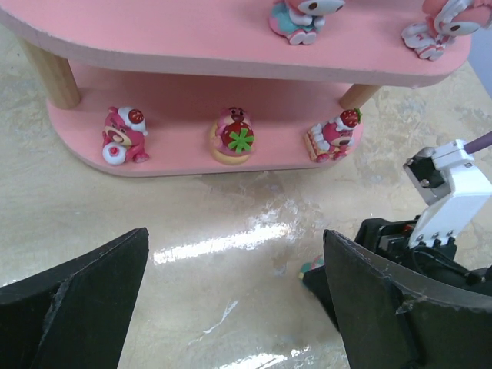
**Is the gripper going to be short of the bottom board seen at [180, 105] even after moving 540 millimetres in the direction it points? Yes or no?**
No

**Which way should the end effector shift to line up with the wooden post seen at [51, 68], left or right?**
Left

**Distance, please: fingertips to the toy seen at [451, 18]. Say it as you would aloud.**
Two hundred eight millimetres

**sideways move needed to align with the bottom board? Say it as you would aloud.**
Left: seventy-three millimetres

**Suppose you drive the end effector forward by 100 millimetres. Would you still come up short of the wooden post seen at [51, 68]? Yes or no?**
Yes

